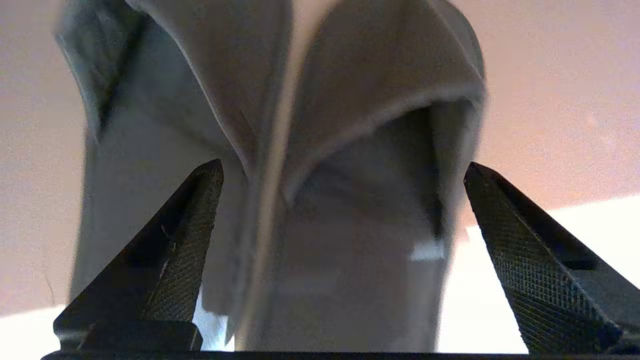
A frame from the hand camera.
viewer distance to the spot at pixel <576, 207>:
186 millimeters
Euclidean distance the spot at pixel <585, 130> to the spot at pixel <582, 138>:
7 millimeters
camera-to-spot at pixel <613, 171> distance:
196 millimeters
